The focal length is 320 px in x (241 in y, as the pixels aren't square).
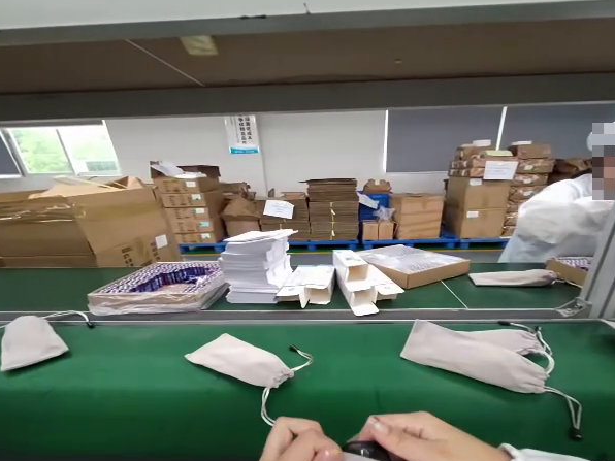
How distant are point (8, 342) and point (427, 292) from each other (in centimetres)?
80.1

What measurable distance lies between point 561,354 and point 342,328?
0.37m

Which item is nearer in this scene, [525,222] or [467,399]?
[467,399]

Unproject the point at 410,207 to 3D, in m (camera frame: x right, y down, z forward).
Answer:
(1.032, -0.297, 3.218)

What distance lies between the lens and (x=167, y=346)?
0.52 m

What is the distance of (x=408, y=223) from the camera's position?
325.7 cm

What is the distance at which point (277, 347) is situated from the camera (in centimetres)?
50.0

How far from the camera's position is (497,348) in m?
0.40

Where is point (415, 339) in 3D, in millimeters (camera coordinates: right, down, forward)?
(162, 217, 447)

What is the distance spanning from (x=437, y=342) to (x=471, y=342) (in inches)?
1.81

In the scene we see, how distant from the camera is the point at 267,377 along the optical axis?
1.279 ft

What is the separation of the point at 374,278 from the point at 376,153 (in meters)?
4.04

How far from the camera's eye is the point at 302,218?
345.2cm

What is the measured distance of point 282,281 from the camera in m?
0.69

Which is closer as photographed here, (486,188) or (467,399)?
(467,399)

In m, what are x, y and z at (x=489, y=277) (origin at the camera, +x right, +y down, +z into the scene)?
(0.444, 0.153, 0.743)

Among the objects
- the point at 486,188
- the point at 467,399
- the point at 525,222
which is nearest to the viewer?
the point at 467,399

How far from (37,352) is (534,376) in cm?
74.8

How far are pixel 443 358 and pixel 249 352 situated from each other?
10.67 inches

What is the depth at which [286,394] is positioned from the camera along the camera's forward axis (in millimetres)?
391

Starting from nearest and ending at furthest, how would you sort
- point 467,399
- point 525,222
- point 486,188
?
point 467,399
point 525,222
point 486,188

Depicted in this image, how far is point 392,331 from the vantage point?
20.78 inches
